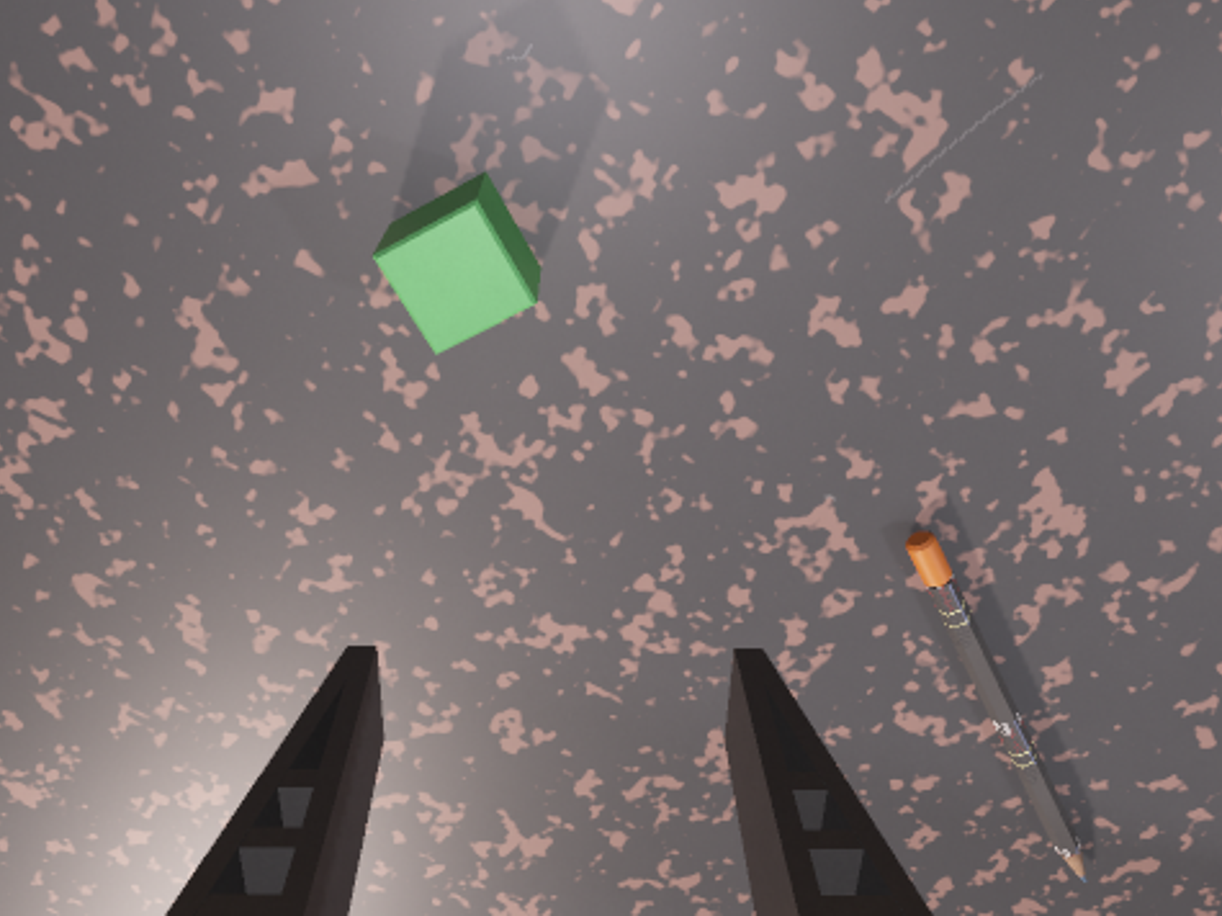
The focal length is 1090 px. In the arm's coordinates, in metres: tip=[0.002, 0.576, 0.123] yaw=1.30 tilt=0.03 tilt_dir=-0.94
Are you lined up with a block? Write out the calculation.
Block: pixel (459, 263)
Going straight down, the gripper lands at: (570, 314)
Error right in the picture ≈ -0.023 m
Error up in the picture ≈ 0.021 m
Picture right, in the arm's axes = (cos(yaw), sin(yaw)) = (cos(1.30), sin(1.30)) = (0.267, 0.964)
Picture up, in the arm's axes = (-sin(yaw), cos(yaw)) = (-0.964, 0.267)
Move = error right · picture right + error up · picture up = -0.023 · (0.267, 0.964) + 0.021 · (-0.964, 0.267) = (-0.026, -0.017) m
Target = tip + move = (0.002, 0.576) + (-0.026, -0.017) = (-0.024, 0.559) m
Distance to move = √((-0.026)² + (-0.017)²) = 0.031 m
Lined up (within 0.02 m)? 0.031 ≥ 0.02, so no
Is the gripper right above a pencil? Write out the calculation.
Pencil: pixel (994, 696)
Going straight down, the gripper lands at: (570, 314)
Error right in the picture ≈ 0.124 m
Error up in the picture ≈ -0.109 m
Picture right, in the arm's axes = (cos(yaw), sin(yaw)) = (cos(1.30), sin(1.30)) = (0.267, 0.964)
Picture up, in the arm's axes = (-sin(yaw), cos(yaw)) = (-0.964, 0.267)
Move = error right · picture right + error up · picture up = 0.124 · (0.267, 0.964) + (-0.109) · (-0.964, 0.267) = (0.138, 0.090) m
Target = tip + move = (0.002, 0.576) + (0.138, 0.090) = (0.140, 0.666) m
Distance to move = √(0.138² + 0.090²) = 0.165 m
Lined up (within 0.02 m)? 0.165 ≥ 0.02, so no
